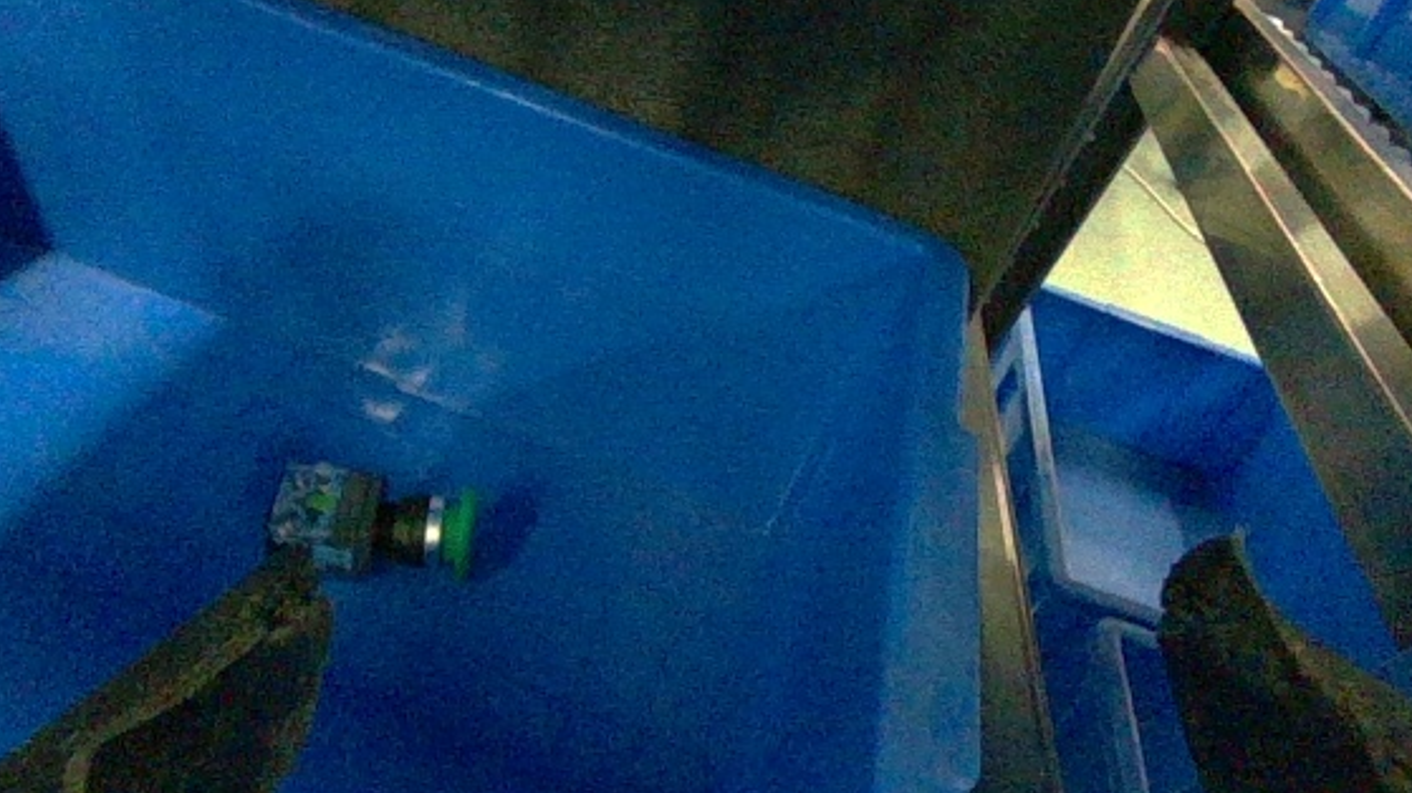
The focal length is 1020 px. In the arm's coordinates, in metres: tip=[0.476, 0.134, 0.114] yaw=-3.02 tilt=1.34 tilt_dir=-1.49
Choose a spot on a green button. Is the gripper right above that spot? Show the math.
Green button: pixel (375, 521)
Where the gripper would land: below the picture
Offset right in the picture ~ -0.075 m
Offset up in the picture ~ 0.178 m
Picture right, in the arm's axes = (cos(yaw), sin(yaw)) = (cos(-3.02), sin(-3.02)) = (-0.993, -0.121)
Picture up, in the arm's axes = (-sin(yaw), cos(yaw)) = (0.121, -0.993)
Move = offset right * picture right + offset up * picture up = -0.075 * (-0.993, -0.121) + 0.178 * (0.121, -0.993) = (0.096, -0.168) m
Goal = tip + move = (0.476, 0.134) + (0.096, -0.168) = (0.572, -0.034) m
Distance to move = sqrt(0.096**2 + (-0.168)**2) = 0.193 m
Lined up (within 0.02 m)? 0.193 >= 0.02, so no
